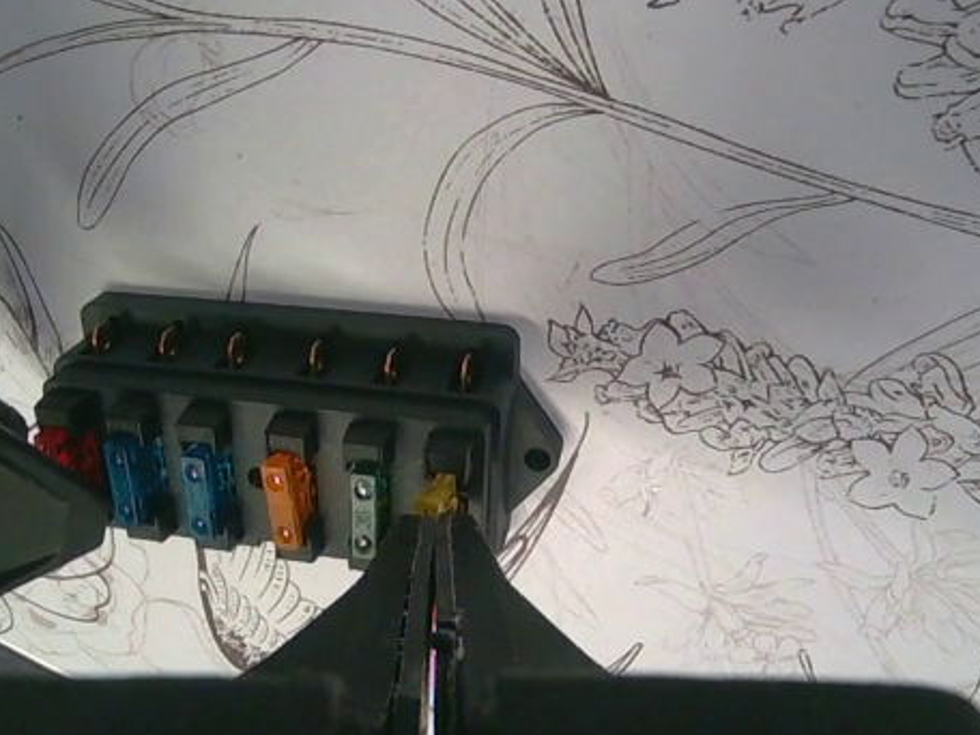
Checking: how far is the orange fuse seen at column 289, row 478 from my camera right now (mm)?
159 mm
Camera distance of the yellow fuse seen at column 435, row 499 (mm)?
148 mm
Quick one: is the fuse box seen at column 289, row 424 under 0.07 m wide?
Yes
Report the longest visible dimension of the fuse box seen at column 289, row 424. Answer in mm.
105 mm
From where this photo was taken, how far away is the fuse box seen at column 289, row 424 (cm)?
16.0 cm
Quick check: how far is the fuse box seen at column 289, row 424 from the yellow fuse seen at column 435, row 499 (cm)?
3.3 cm
